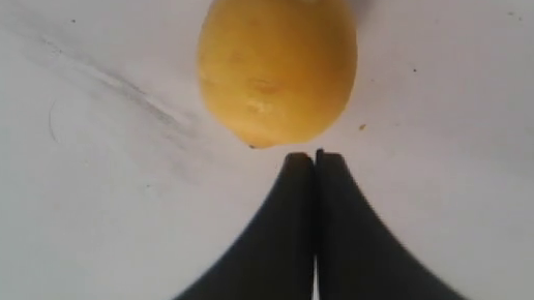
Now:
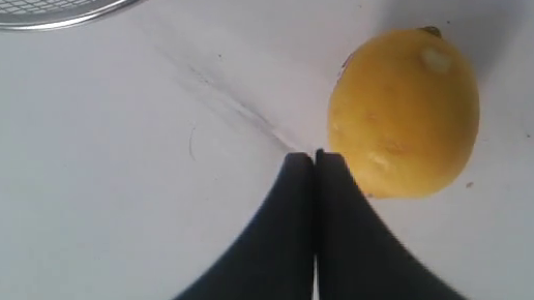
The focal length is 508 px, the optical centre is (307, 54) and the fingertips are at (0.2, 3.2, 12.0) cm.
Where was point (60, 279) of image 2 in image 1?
out of view
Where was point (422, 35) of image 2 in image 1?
out of view
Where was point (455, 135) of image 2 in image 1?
[329, 65]
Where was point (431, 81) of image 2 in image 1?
[298, 11]
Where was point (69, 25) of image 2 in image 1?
out of view
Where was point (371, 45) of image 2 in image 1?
out of view
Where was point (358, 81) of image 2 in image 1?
[221, 19]
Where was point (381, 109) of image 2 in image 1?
[247, 46]
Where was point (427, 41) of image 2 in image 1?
out of view
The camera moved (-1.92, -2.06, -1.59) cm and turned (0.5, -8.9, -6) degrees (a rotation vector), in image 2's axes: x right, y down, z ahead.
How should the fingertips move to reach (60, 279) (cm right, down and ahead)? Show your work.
Same point in image 1: out of view, so can't triangulate
Depth by eye ≈ 24.0 cm
Right of the camera ≈ -11.5 cm
Down from the camera ≈ 10.5 cm
From the fingertips = (right, down, depth) − fingertips = (-11.5, 10.5, 24.0) − (0.2, 3.2, 12.0) = (-11.7, 7.3, 12.0) cm
Between the fingers? no
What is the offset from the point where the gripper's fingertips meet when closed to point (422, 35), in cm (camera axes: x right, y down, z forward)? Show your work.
Same point in image 1: out of view, so can't triangulate
Depth by eye ≈ 19.3 cm
Right of the camera = (x − centre x) × depth ÷ focal length = (422 − 307) × 19.3 ÷ 508 = 4.4 cm
Down from the camera = (y − centre y) × depth ÷ focal length = (35 − 54) × 19.3 ÷ 508 = -0.7 cm
From the fingertips = (right, down, depth) − fingertips = (4.4, -0.7, 19.3) − (0.2, 3.2, 12.0) = (4.2, -3.9, 7.3) cm
Between the fingers? no
